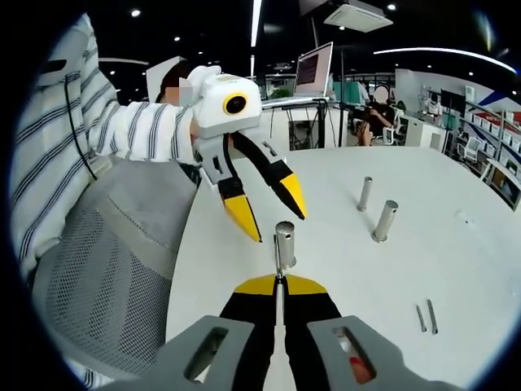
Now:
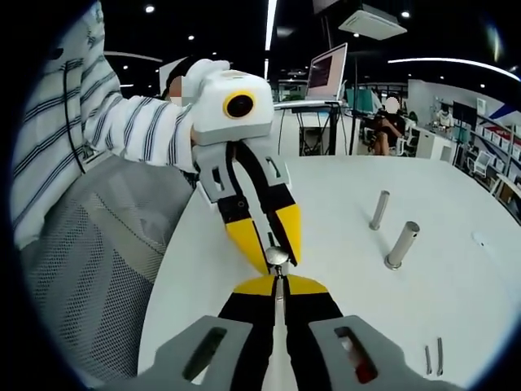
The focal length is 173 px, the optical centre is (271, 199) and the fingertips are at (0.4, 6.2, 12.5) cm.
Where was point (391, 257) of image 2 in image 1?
[377, 232]
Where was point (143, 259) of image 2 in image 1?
[159, 259]
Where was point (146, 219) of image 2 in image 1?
[158, 220]
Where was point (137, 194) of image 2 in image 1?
[148, 197]
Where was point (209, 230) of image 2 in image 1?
[216, 225]
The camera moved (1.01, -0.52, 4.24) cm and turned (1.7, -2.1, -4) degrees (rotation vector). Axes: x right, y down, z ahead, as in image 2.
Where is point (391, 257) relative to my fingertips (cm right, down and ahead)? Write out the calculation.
Match in image 1: (377, 232)
Lens distortion: too large to triangulate
Depth ≈ 16.9 cm
Right of the camera ≈ 14.9 cm
Down from the camera ≈ 7.2 cm
Offset = (right, down, depth) - fingertips = (14.9, 7.2, 16.9) - (0.4, 6.2, 12.5) = (14.5, 1.0, 4.4) cm
Between the fingers? no
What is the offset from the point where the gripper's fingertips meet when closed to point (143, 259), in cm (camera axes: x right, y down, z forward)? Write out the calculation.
Match in image 1: (159, 259)
Lens distortion: too large to triangulate
Depth ≈ 19.5 cm
Right of the camera ≈ -19.2 cm
Down from the camera ≈ 9.0 cm
Offset = (right, down, depth) - fingertips = (-19.2, 9.0, 19.5) - (0.4, 6.2, 12.5) = (-19.6, 2.8, 7.0) cm
Between the fingers? no
